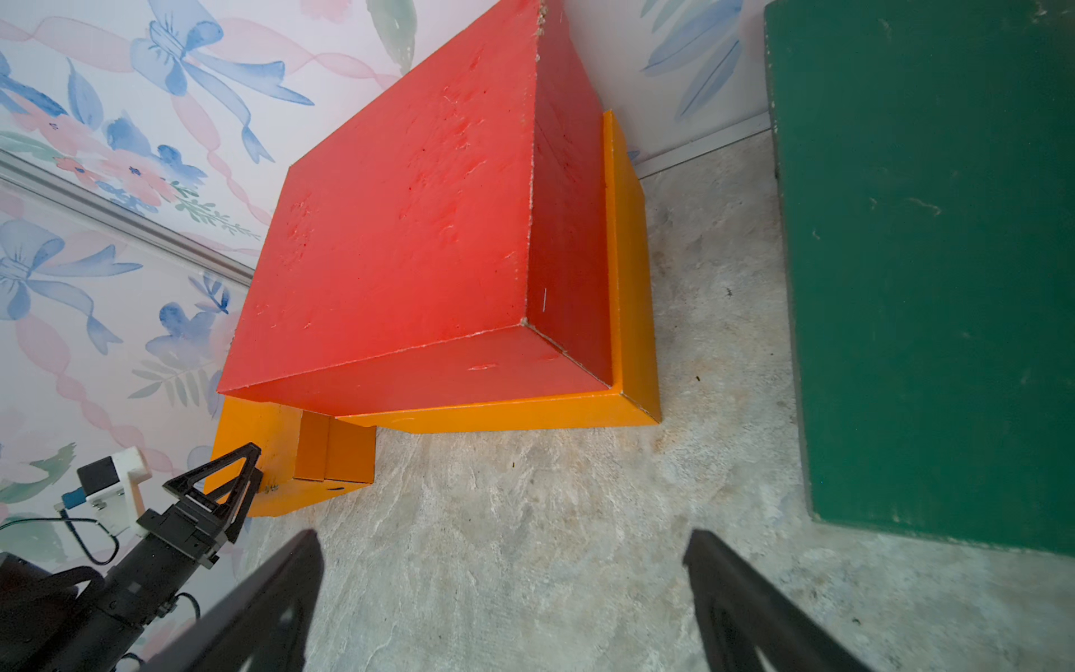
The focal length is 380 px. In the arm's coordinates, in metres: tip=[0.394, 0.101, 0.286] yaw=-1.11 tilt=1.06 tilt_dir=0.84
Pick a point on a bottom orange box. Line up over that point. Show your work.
Bottom orange box: at (629, 404)
Going straight down, the gripper lands at: (704, 549)
Error right in the image ≈ -0.018 m
Error up in the image ≈ 0.087 m
Image right, in the arm's axes = (cos(yaw), sin(yaw)) = (cos(-1.11), sin(-1.11)) = (0.445, -0.896)
Image up, in the arm's axes = (-sin(yaw), cos(yaw)) = (0.896, 0.445)
Move = error right × image right + error up × image up = -0.018 × (0.445, -0.896) + 0.087 × (0.896, 0.445) = (0.070, 0.055) m
Target = tip + move = (0.394, 0.101) + (0.070, 0.055) = (0.464, 0.156) m
Length of the move = √(0.070² + 0.055²) = 0.089 m
Lined up before the move (within 0.02 m)? 0.089 ≥ 0.02, so no
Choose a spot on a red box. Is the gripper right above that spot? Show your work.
Red box: at (431, 288)
Going straight down, the gripper lands at: (704, 549)
Error right in the image ≈ -0.080 m
Error up in the image ≈ 0.122 m
Image right, in the arm's axes = (cos(yaw), sin(yaw)) = (cos(-1.11), sin(-1.11)) = (0.445, -0.896)
Image up, in the arm's axes = (-sin(yaw), cos(yaw)) = (0.896, 0.445)
Move = error right × image right + error up × image up = -0.080 × (0.445, -0.896) + 0.122 × (0.896, 0.445) = (0.074, 0.126) m
Target = tip + move = (0.394, 0.101) + (0.074, 0.126) = (0.468, 0.227) m
Length of the move = √(0.074² + 0.126²) = 0.146 m
Lined up (within 0.02 m)? 0.146 ≥ 0.02, so no
